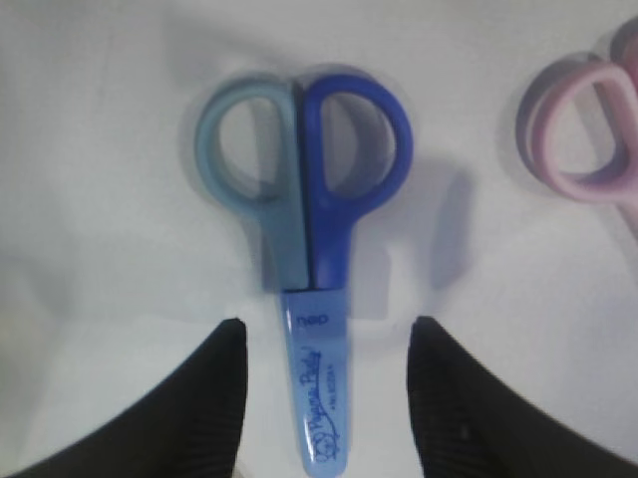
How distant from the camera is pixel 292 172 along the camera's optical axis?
121 mm

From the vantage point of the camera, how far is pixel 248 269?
134 millimetres

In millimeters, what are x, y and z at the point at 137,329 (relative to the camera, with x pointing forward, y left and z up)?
(141, 52, -31)

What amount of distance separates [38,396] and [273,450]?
0.073 m

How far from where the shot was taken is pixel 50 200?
0.419ft

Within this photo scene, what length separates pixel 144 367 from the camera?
0.476 ft

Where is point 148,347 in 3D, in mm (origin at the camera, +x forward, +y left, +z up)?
(143, 50, -36)

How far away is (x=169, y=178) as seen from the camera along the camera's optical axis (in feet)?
0.413

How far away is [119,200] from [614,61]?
0.126 metres

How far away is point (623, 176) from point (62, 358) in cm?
16.1

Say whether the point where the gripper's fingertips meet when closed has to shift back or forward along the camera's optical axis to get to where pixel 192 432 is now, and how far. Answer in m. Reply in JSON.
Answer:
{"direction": "back", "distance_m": 0.045}

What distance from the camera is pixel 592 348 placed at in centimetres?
14.4

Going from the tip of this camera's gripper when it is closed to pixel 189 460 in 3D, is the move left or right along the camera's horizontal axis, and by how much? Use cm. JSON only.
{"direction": "left", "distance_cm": 2.2}

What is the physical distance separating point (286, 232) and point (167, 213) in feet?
0.104

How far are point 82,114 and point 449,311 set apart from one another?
109 mm

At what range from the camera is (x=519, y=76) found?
118mm

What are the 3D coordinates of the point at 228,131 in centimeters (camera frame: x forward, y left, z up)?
(12.2, 2.2, 2.2)

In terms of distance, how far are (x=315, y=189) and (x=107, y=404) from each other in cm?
9.4

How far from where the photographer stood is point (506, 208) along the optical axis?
0.129 m

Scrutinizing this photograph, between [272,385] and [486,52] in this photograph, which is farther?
[272,385]

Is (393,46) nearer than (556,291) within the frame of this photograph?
Yes

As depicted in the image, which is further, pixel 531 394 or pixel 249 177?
pixel 531 394

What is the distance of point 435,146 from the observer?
0.123 m

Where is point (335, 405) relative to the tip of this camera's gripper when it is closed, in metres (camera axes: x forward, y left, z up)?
(0.023, -0.002, -0.022)

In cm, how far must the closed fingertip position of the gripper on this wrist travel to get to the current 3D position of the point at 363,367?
2.9
